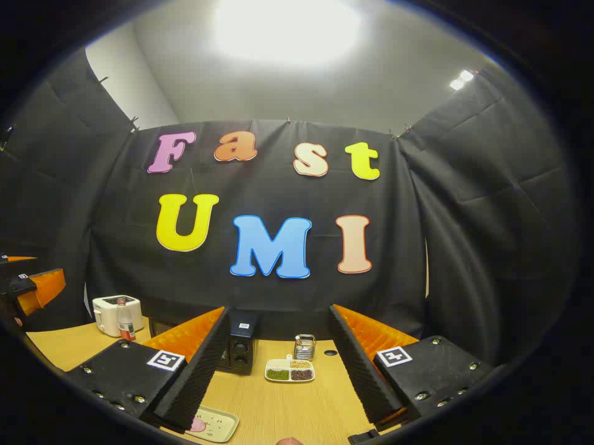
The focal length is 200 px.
Q: Along the camera's optical axis, how much farther is the metal holder at [304, 346] than the oven at [242, 346] in m?
A: approx. 0.112 metres
Q: the depth at pixel [156, 146] in m?
A: approx. 0.937 metres
Q: what is distance of pixel [208, 214] to the camera
(Unit: m)
A: approx. 0.840 metres
Q: Tell me the distance between the camera and pixel [169, 136]. (Unit: m)
A: approx. 0.972 metres
